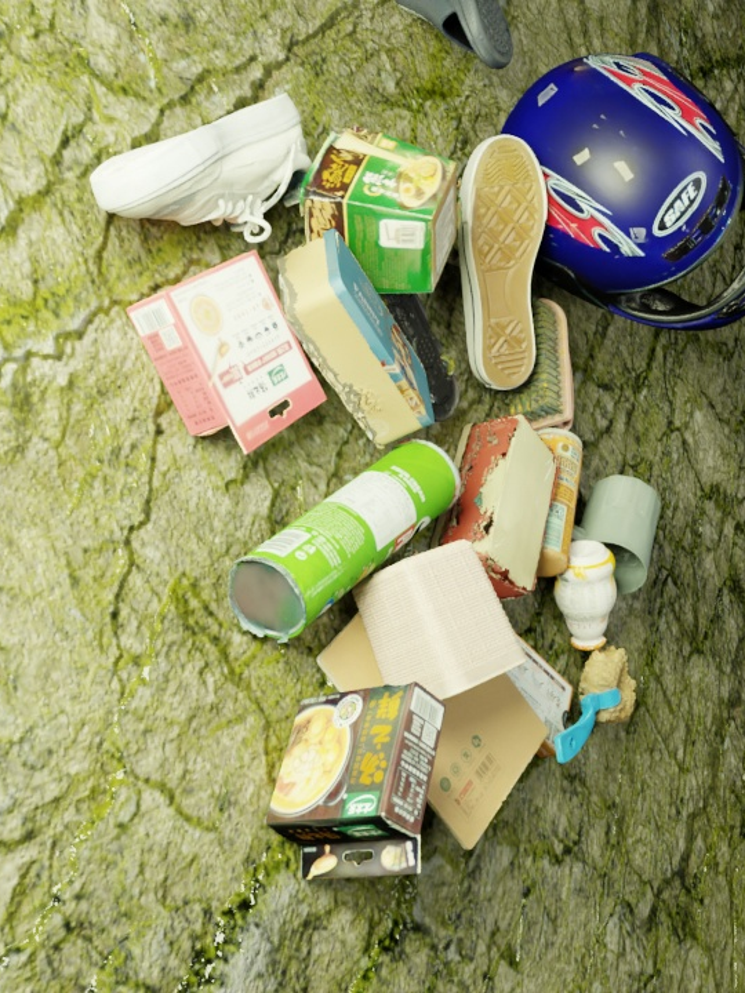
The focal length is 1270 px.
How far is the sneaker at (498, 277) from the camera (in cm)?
123.1
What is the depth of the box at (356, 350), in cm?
101.6
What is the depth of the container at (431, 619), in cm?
101.0
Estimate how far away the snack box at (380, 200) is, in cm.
104.2
